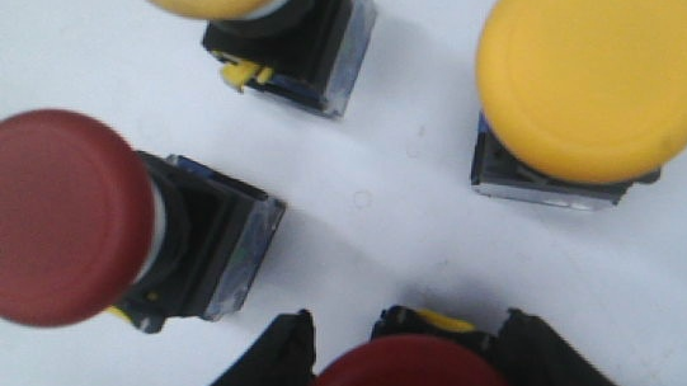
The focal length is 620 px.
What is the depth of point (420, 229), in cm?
17.6
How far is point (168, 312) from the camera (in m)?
0.145
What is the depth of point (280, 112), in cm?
18.4
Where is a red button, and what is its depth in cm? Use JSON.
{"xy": [78, 210], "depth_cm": 10.6}
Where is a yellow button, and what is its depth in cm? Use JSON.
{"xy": [600, 52], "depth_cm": 9.9}
